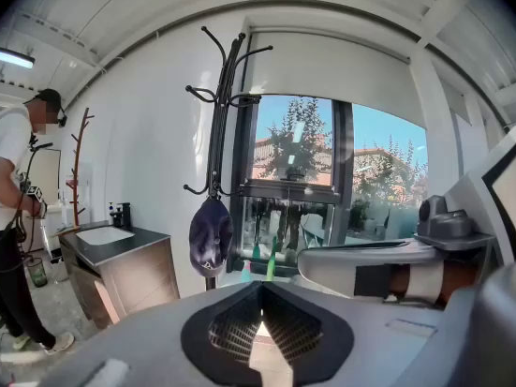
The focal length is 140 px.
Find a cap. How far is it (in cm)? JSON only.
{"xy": [212, 229], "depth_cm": 33.7}
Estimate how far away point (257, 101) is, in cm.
41.2
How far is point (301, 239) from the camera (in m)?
1.147
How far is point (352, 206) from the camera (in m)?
0.929
